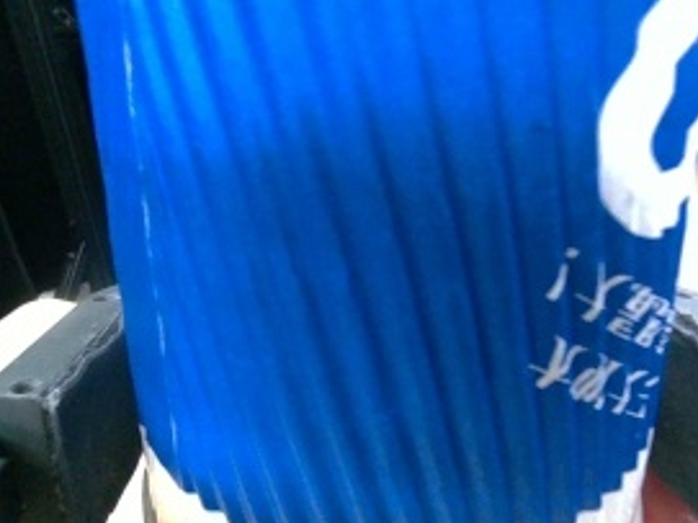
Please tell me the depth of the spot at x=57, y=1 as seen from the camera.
It's about 1149 millimeters away.
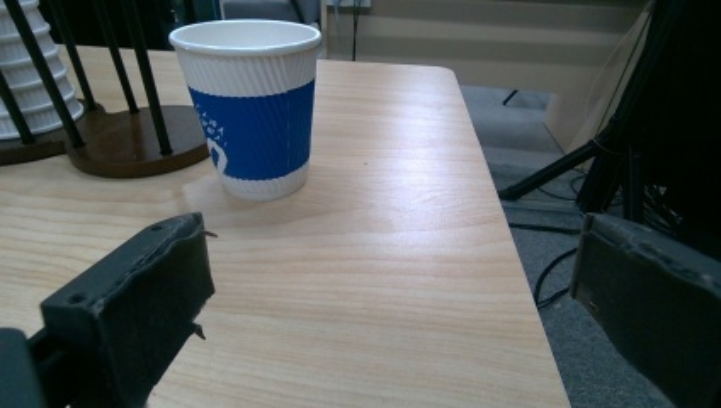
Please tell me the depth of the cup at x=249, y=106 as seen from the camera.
It's about 187 millimeters away.
